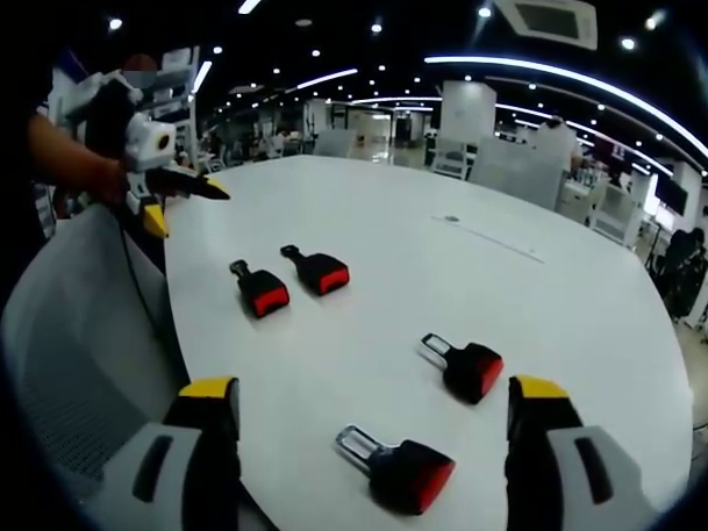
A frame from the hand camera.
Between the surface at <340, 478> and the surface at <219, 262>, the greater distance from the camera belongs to the surface at <219, 262>.
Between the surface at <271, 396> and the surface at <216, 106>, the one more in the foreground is the surface at <271, 396>.
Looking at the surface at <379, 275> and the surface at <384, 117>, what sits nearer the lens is the surface at <379, 275>.
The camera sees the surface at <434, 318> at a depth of 283 millimeters.
